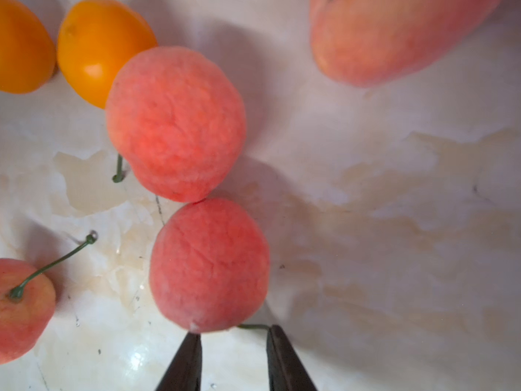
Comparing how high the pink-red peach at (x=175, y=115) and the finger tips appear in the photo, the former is higher.
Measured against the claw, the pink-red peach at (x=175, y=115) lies left.
